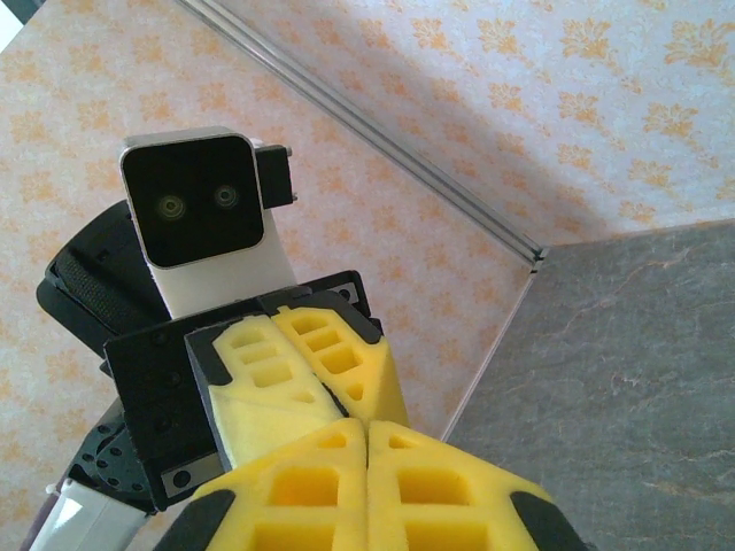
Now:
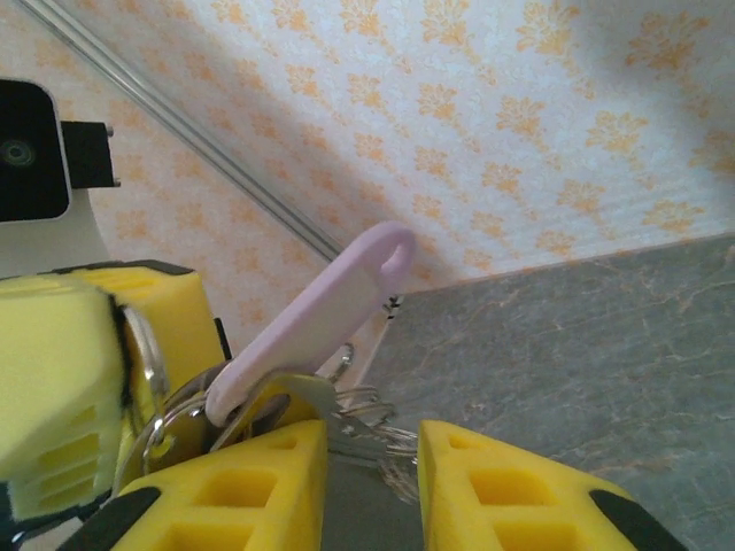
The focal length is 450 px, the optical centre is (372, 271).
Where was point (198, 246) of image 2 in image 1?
[338, 208]
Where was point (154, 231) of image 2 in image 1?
[299, 197]
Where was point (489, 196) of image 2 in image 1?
[653, 142]
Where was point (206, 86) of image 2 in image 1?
[335, 51]
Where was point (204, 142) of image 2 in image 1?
[338, 105]
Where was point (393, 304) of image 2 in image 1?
[536, 257]
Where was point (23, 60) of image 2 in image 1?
[183, 52]
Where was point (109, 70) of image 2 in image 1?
[250, 47]
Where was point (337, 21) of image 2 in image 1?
out of view
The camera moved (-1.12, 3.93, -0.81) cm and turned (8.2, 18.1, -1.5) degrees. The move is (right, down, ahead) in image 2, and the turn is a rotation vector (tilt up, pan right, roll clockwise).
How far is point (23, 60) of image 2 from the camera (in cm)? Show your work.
In image 1: (183, 52)
Lens distortion: small
Corrected for the turn = (183, 52) rotated by (-8.2, -18.1, 1.5) degrees = (10, 84)
Disparity in y = 84 - 60 = 24 px
Pixels from centre = 84 - 271 = -187 px
Depth = (focal length * move down - pixels from centre * move ahead) / disparity = (450 * 3.93 - (-187) * (-0.81)) / 24 = (1768.5 - 151.47) / 24 = 1617.03 / 24 = 67.4 cm
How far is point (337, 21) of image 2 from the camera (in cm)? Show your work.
In image 1: out of view, so can't triangulate
Depth ~ 48.3 cm
